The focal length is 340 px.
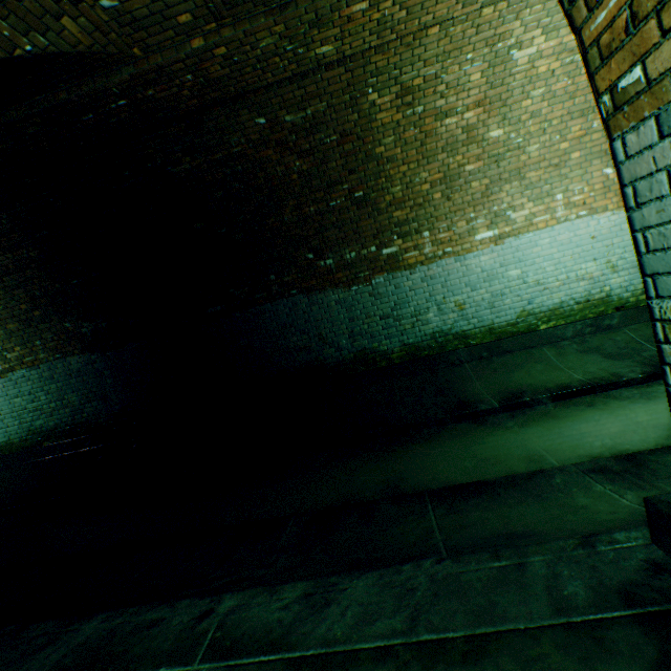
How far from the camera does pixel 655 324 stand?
1.37m

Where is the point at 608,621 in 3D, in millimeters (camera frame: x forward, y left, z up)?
(1302, -1060, -1109)

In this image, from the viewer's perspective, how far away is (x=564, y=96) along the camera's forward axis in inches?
193

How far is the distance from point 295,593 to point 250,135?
5.27 m

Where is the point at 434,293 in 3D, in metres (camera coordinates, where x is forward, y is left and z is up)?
(5.90, -1.74, 0.75)

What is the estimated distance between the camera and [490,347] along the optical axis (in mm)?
5797

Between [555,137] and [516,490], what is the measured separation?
5.35 metres

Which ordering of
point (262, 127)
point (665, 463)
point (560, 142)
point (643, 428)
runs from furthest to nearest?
point (560, 142)
point (262, 127)
point (643, 428)
point (665, 463)

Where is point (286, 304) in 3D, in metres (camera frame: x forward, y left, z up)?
(6.18, 0.90, 0.57)

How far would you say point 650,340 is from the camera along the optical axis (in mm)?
5090

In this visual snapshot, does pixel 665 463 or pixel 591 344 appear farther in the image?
pixel 591 344

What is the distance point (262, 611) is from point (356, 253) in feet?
16.8

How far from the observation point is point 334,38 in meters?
3.61

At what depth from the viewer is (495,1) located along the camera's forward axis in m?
3.68

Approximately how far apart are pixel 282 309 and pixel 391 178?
9.54 ft

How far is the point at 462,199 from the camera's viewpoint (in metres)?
5.60

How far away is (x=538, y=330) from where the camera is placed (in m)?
5.71

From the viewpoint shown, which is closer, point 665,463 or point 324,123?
point 665,463

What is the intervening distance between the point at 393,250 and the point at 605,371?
11.8 ft

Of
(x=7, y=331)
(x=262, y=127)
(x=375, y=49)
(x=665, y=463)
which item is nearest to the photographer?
(x=665, y=463)

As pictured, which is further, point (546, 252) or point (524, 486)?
point (546, 252)

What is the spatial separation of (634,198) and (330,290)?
16.2ft

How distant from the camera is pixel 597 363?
4.96 meters
